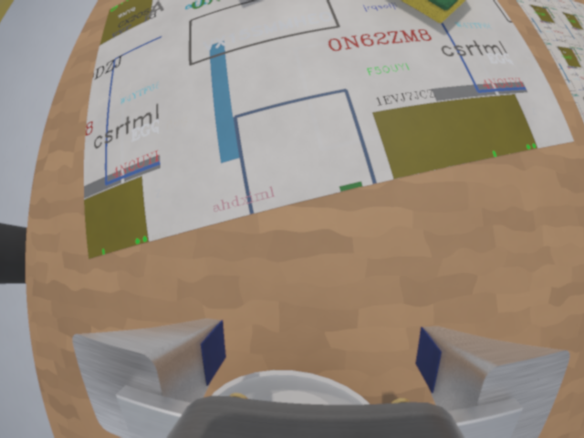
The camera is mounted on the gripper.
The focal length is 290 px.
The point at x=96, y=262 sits 22.8 centimeters from the camera.
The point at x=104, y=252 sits 22.7 centimeters from the camera.
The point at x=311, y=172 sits 21.3 centimeters from the camera.
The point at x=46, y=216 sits 24.5 centimeters from the camera.
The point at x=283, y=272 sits 20.6 centimeters from the camera.
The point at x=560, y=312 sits 17.0 centimeters from the camera.
